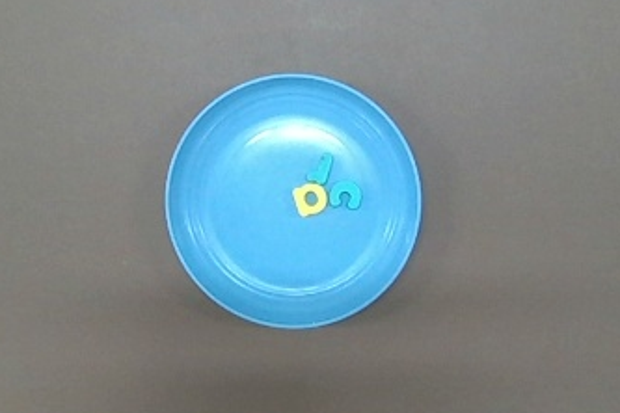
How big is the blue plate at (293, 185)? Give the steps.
Physical size ≈ 19.5 cm
Opposite edges: (166, 200), (419, 200)
Size in pixels = 419 - 166 = 253 px
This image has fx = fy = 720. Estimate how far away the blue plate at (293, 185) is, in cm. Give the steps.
Depth = focal length * physical size / size in pixels = 720 * 19.5 / 253 = 55.5 cm
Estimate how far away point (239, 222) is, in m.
0.576
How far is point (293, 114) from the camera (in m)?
0.562
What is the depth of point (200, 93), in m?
0.570
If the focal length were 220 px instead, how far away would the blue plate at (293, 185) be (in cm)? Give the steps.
Depth = focal length * physical size / size in pixels = 220 * 19.5 / 253 = 17.0 cm
